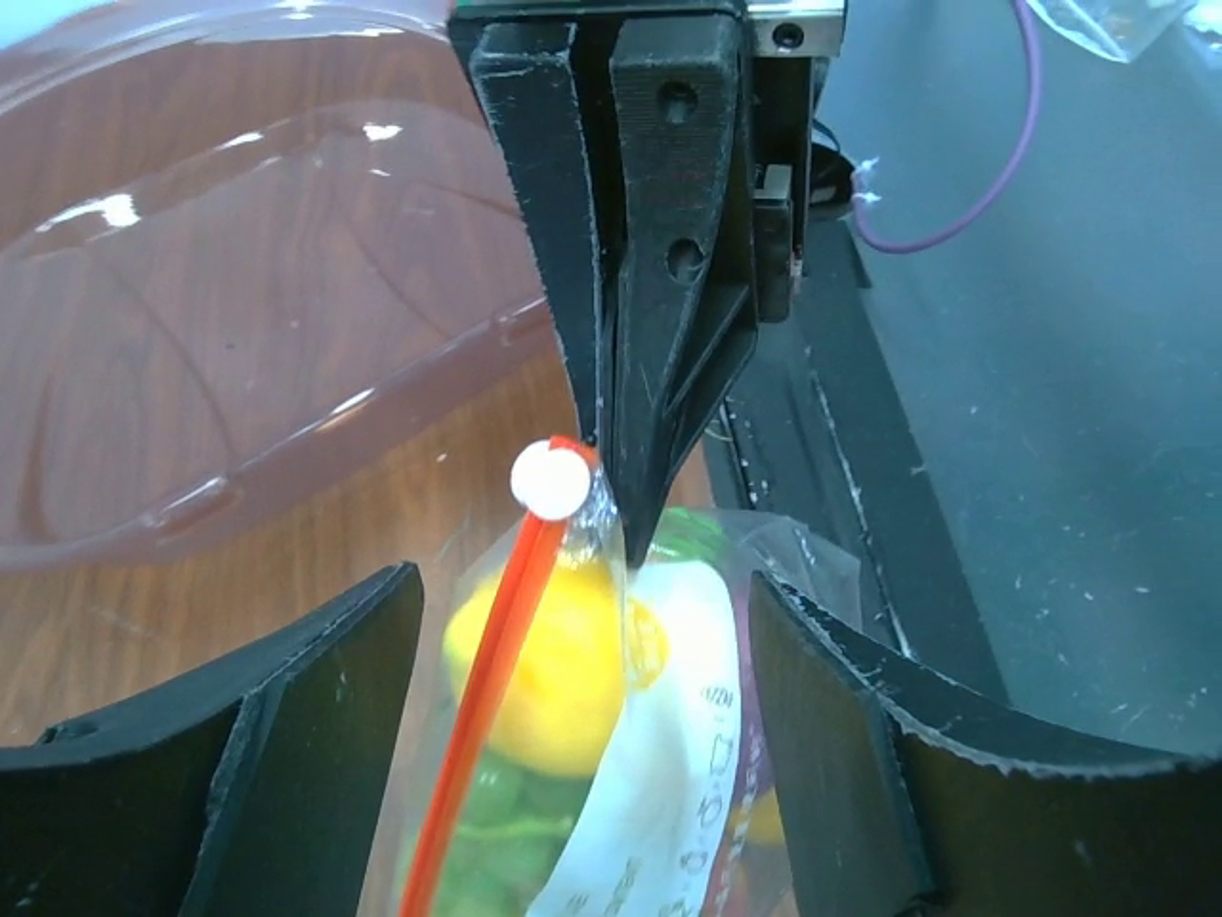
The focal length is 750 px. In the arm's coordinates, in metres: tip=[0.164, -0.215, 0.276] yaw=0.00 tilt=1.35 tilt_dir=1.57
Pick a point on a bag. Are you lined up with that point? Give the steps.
Bag: pixel (613, 793)
Going straight down, the gripper lands at: (591, 648)
Offset right in the image ≈ 0.006 m
Offset up in the image ≈ -0.032 m
Image right, in the arm's axes = (cos(yaw), sin(yaw)) = (cos(0.00), sin(0.00)) = (1.000, 0.000)
Image up, in the arm's axes = (-sin(yaw), cos(yaw)) = (0.000, 1.000)
Move = offset right * image right + offset up * image up = 0.006 * (1.000, 0.000) + (-0.032) * (0.000, 1.000) = (0.006, -0.032) m
New position = tip + move = (0.164, -0.215) + (0.006, -0.032) = (0.170, -0.247) m
Distance to move = sqrt(0.006^2 + (-0.032)^2) = 0.033 m
Lined up (within 0.02 m)? 0.033 >= 0.02, so no
